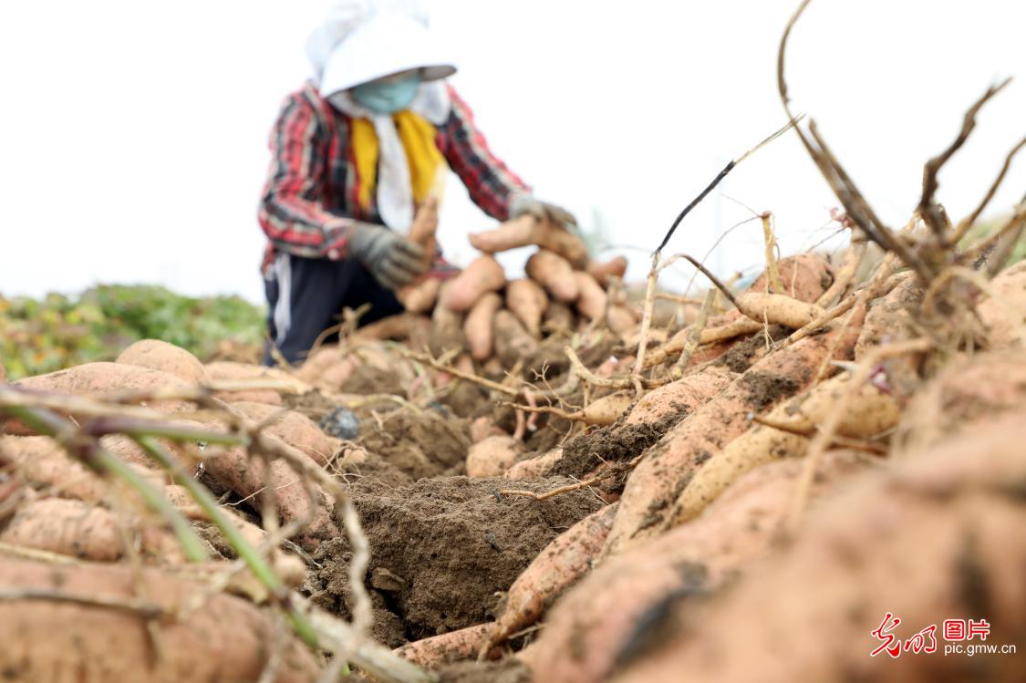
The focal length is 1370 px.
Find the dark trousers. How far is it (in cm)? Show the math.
Pixel: (317, 301)
Edges: (267, 318), (377, 281)
Apparent size = √((377 - 267)² + (318 - 281)²) = 116 px
Real size ≈ 28.9 cm
Distance from the camera = focal length × real size / apparent size = 1370 × 28.9 / 116 = 341.3 cm
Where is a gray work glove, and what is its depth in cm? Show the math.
Pixel: (387, 254)
Edges: (350, 232), (421, 274)
Apparent size = √((421 - 350)² + (274 - 232)²) = 82 px
Real size ≈ 18.9 cm
Distance from the camera = focal length × real size / apparent size = 1370 × 18.9 / 82 = 315.8 cm
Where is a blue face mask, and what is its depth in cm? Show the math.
Pixel: (388, 93)
Edges: (356, 100), (419, 87)
Apparent size = √((419 - 356)² + (100 - 87)²) = 64 px
Real size ≈ 15.9 cm
Distance from the camera = focal length × real size / apparent size = 1370 × 15.9 / 64 = 340.4 cm
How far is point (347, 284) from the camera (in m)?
3.412
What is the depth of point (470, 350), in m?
2.963
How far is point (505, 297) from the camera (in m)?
3.085
